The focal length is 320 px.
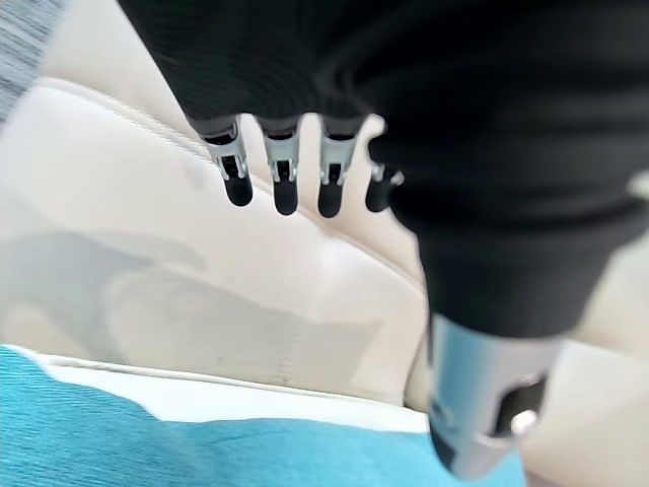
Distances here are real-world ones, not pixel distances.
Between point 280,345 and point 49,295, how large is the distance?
0.653ft

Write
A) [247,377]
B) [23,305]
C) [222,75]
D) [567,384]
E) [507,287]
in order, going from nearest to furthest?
[507,287] < [222,75] < [23,305] < [247,377] < [567,384]

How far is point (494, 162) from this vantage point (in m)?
0.045

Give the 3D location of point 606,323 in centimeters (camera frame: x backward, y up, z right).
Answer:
(-44.4, -8.4, 38.8)

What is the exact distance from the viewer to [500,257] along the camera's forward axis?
0.048 metres

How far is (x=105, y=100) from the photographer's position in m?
0.225

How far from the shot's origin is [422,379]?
1.736 ft

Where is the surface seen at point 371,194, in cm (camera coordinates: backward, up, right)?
(-16.1, 3.5, 2.1)

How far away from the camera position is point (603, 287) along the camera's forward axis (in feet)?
1.482

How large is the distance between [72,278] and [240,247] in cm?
12.4

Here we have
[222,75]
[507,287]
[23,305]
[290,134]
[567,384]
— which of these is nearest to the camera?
[507,287]

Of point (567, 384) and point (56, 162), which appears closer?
point (56, 162)

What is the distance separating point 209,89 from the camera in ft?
0.267

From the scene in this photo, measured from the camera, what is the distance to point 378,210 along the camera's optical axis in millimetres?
170

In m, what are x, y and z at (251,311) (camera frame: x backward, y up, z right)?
(-0.314, -0.049, -0.079)

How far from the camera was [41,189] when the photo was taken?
0.695 feet

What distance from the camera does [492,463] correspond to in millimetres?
68

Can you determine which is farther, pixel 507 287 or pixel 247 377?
pixel 247 377

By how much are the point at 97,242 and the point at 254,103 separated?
209 mm

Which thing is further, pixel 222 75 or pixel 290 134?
pixel 290 134

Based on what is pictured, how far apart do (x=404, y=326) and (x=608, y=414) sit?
0.294 m

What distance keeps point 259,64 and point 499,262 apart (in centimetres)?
6.3

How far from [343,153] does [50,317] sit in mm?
232
